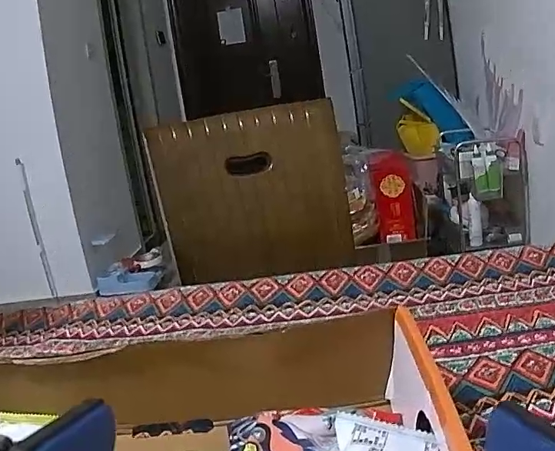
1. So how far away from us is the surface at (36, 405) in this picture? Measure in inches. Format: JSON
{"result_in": 14.6}
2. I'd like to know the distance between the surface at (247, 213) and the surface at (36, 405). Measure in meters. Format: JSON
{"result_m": 0.799}
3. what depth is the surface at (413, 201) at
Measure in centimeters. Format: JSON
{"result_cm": 188.0}
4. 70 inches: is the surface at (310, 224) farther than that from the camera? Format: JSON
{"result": false}
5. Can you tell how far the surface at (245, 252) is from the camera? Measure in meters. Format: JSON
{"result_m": 1.156}
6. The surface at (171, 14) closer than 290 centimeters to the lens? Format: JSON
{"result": false}
